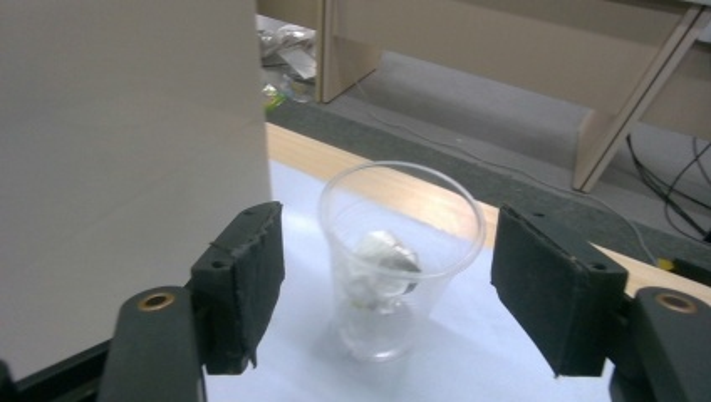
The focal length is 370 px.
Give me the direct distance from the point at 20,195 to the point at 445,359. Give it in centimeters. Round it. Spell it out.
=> Twenty centimetres.
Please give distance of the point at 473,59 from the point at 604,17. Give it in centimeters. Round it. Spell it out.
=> Forty centimetres.
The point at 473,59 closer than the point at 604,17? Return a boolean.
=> False
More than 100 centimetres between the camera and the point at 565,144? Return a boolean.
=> True
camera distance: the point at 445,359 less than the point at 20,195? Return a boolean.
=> False
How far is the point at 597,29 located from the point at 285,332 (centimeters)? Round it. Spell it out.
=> One hundred thirty-two centimetres.
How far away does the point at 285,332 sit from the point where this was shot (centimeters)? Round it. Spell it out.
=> Twenty-one centimetres.
